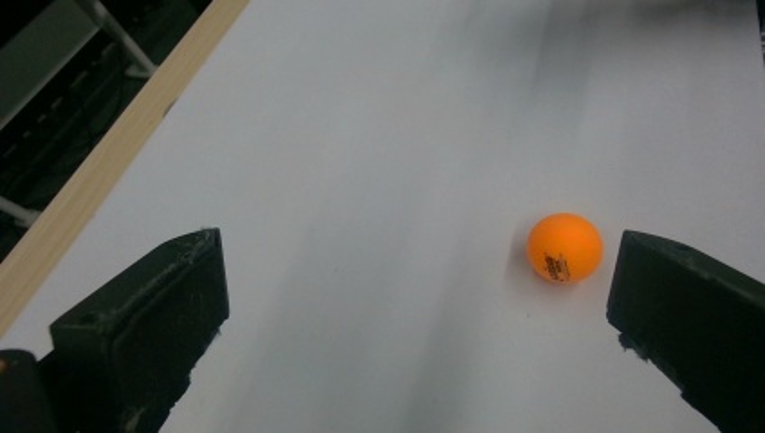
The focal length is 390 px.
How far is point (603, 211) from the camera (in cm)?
25.4
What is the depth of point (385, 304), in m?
0.256
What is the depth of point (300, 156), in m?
0.338
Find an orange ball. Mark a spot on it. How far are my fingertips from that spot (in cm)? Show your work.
Where the fingertips would meet: at (416, 242), depth ≈ 11.4 cm
Orange ball: at (563, 246), depth ≈ 21.0 cm
Forward = object depth − fingertip depth = 21.0 − 11.4 = 9.6 cm
Right of the fingertips ≈ 8.8 cm
Down from the fingertips ≈ 0.8 cm
Total distance = √(forward² + right² + down²) = √(9.6² + 8.8² + 0.8²) = 13.0 cm
